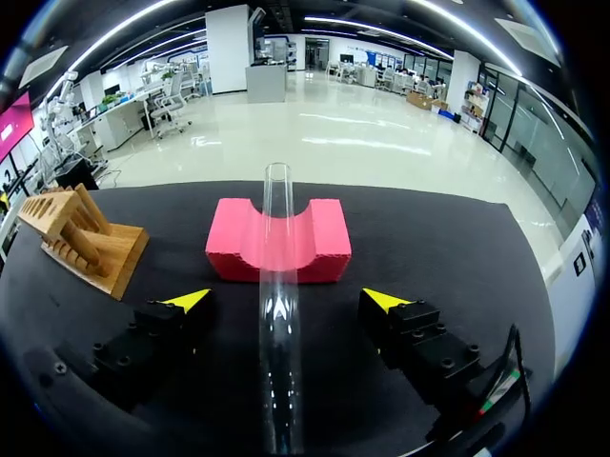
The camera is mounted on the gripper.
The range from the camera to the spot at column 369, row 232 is 0.16 meters.
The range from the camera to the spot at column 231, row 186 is 0.20 meters.
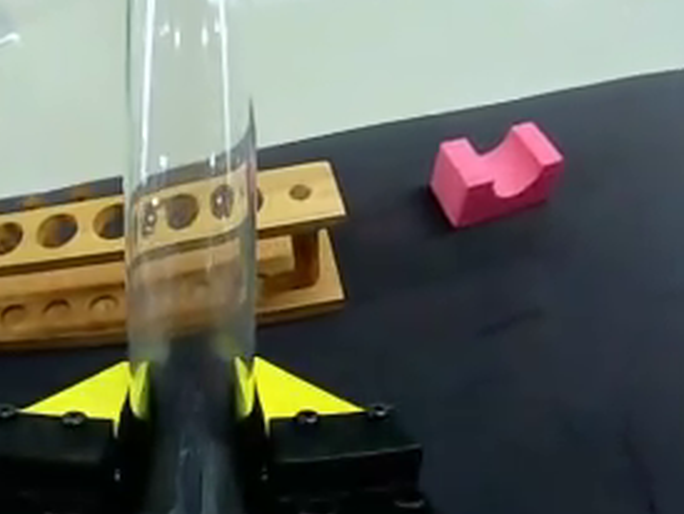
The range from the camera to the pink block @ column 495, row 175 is 0.34 meters.
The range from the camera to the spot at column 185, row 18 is 0.08 meters.
